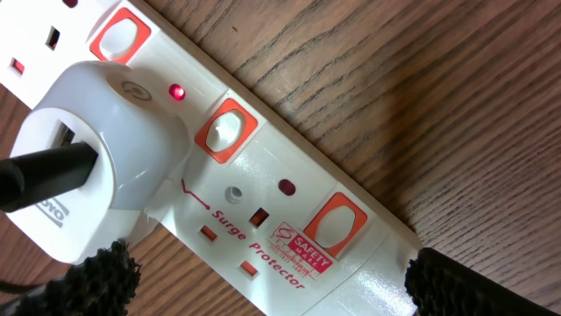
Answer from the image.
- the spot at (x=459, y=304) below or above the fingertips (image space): below
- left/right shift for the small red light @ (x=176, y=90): left: 3.8 centimetres
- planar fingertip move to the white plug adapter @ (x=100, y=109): left: 4.9 centimetres, up: 5.1 centimetres
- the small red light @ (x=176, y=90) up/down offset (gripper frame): up: 4.9 centimetres
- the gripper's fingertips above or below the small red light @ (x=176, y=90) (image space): below
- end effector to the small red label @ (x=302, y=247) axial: 1.3 centimetres
